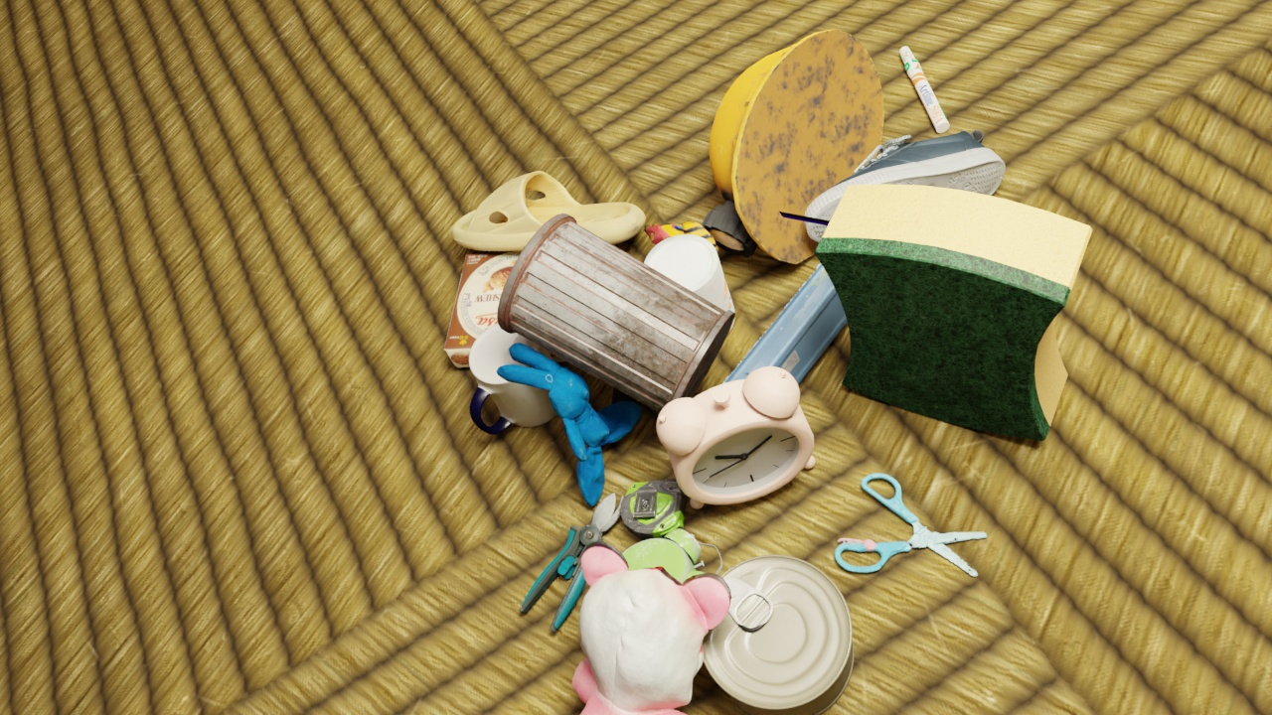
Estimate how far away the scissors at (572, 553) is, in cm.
90.1
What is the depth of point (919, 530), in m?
0.83
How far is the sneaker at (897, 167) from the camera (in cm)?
99.7
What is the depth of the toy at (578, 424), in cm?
91.6
